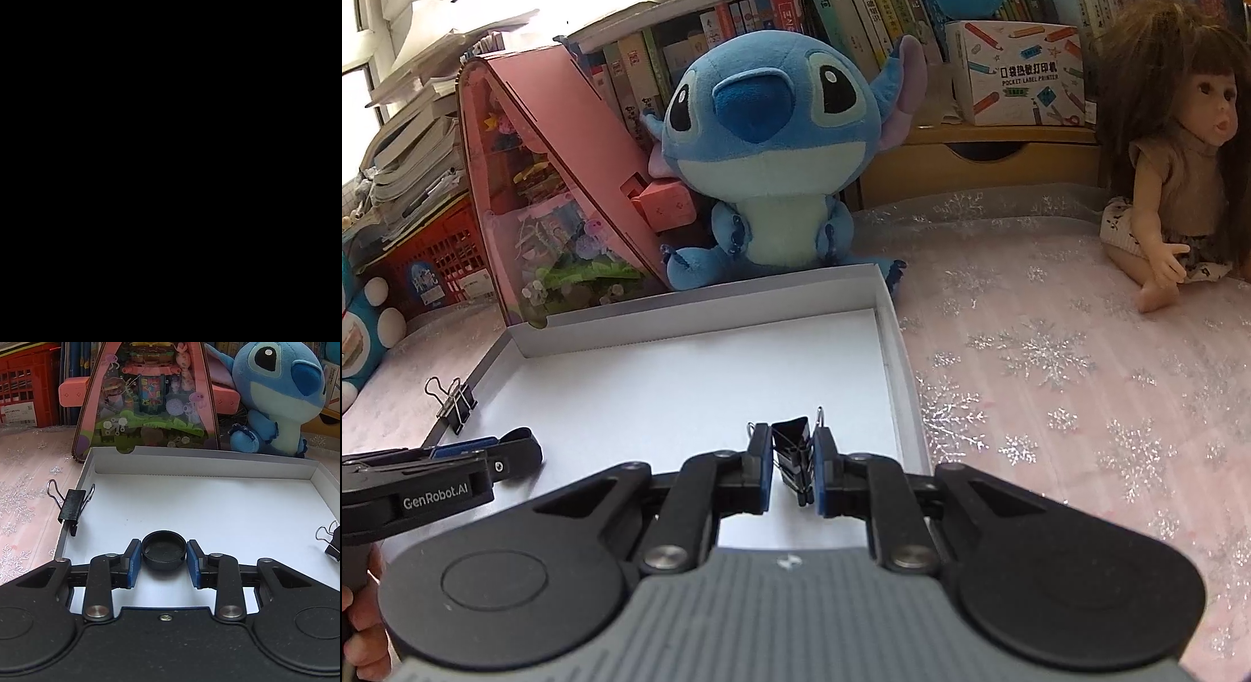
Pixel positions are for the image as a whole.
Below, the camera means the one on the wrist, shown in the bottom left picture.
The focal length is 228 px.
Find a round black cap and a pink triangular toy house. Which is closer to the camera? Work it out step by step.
Round black cap: pixel (163, 554), depth ≈ 16.3 cm
Pink triangular toy house: pixel (148, 389), depth ≈ 23.7 cm
Compare the depths: 16.3 < 23.7
Closer to the camera: round black cap
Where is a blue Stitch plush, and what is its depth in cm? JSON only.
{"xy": [276, 389], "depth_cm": 22.5}
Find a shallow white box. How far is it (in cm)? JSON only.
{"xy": [227, 512], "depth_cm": 22.1}
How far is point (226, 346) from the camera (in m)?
0.320
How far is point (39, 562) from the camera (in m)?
0.154
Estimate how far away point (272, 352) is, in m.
0.211
